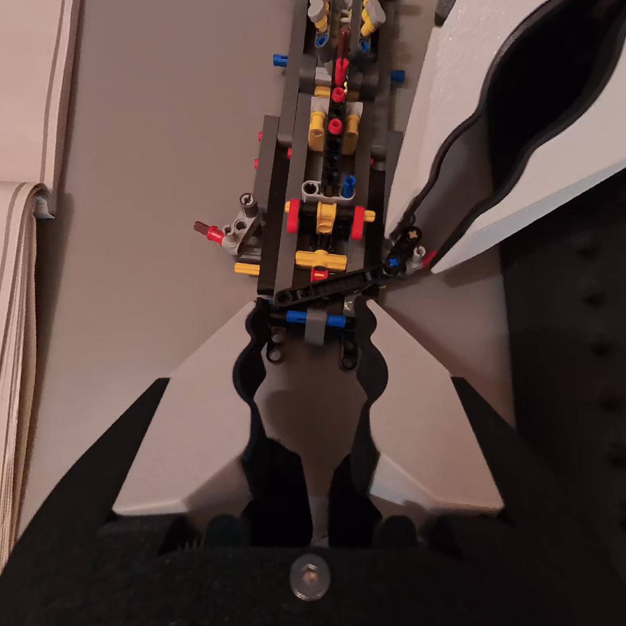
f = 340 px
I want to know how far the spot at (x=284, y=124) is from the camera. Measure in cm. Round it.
~18 centimetres

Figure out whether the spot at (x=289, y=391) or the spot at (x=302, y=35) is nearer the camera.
the spot at (x=289, y=391)

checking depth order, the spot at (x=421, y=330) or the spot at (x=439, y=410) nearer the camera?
the spot at (x=439, y=410)

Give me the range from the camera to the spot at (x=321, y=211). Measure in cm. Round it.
~15 centimetres

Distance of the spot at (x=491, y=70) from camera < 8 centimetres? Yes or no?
no

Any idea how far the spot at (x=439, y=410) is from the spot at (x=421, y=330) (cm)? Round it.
~8 centimetres

